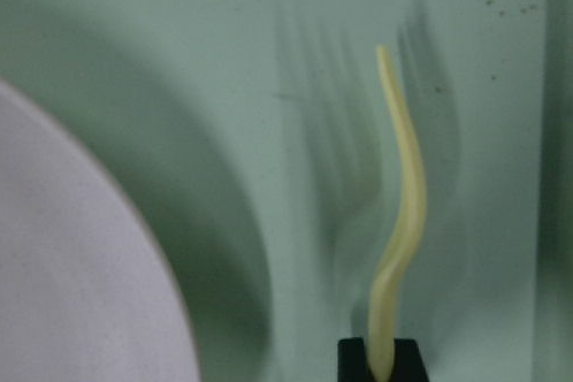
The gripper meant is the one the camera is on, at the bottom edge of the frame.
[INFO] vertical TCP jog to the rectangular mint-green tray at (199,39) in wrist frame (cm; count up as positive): 9.7
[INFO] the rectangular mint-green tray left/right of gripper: left
